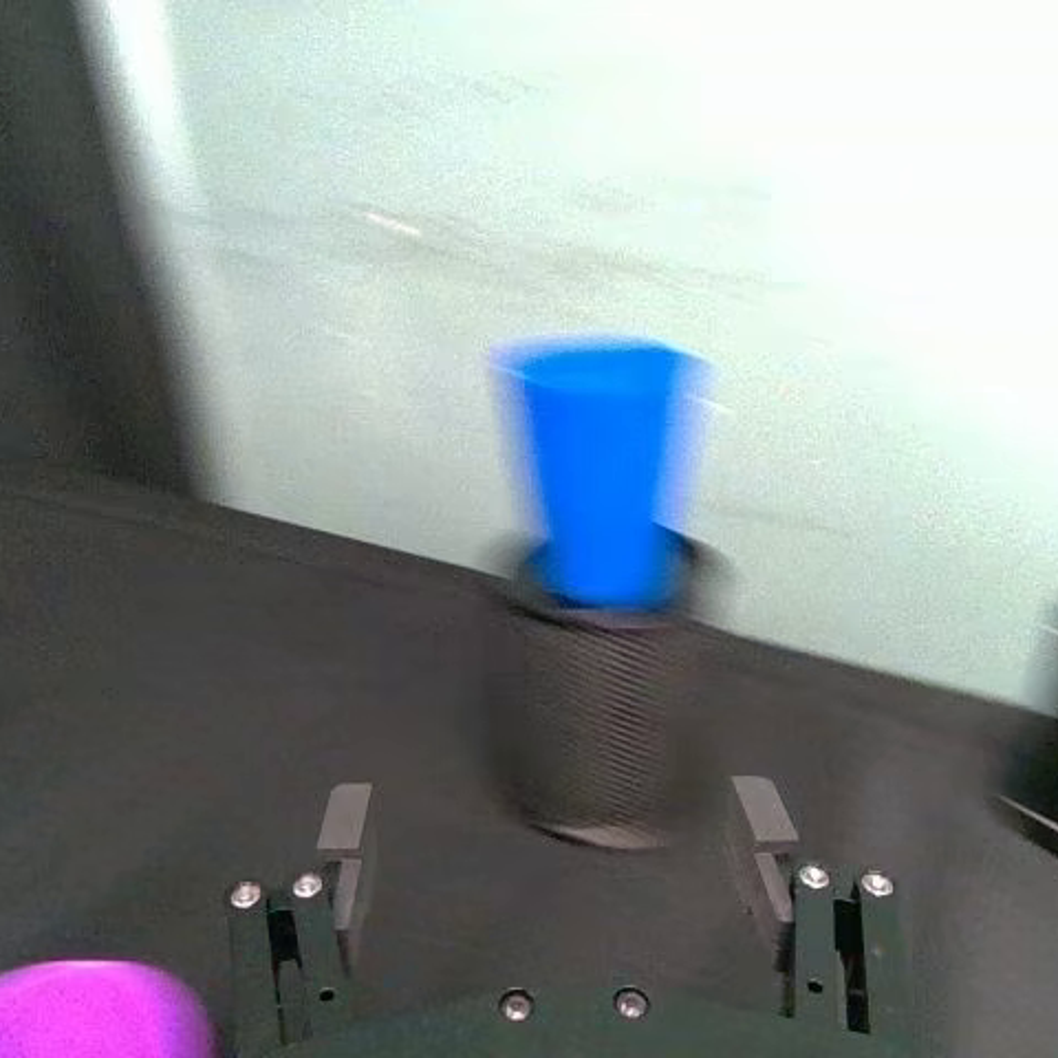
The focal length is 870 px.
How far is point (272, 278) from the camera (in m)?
0.94
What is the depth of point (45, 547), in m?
0.62
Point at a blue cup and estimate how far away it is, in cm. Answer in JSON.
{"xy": [605, 397], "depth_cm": 26.5}
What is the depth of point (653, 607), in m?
0.30
